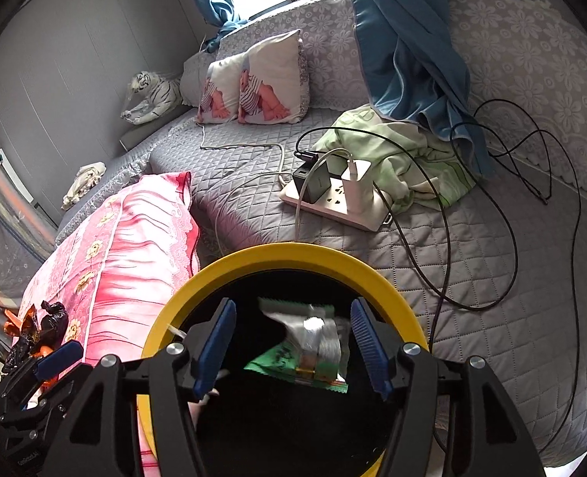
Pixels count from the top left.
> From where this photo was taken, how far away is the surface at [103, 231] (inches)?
About 14.0 inches
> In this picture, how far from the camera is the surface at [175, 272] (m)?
About 0.360 meters
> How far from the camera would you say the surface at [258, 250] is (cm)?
About 24.8 centimeters
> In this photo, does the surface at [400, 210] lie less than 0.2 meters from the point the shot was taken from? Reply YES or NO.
NO
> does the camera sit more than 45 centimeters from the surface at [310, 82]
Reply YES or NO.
YES
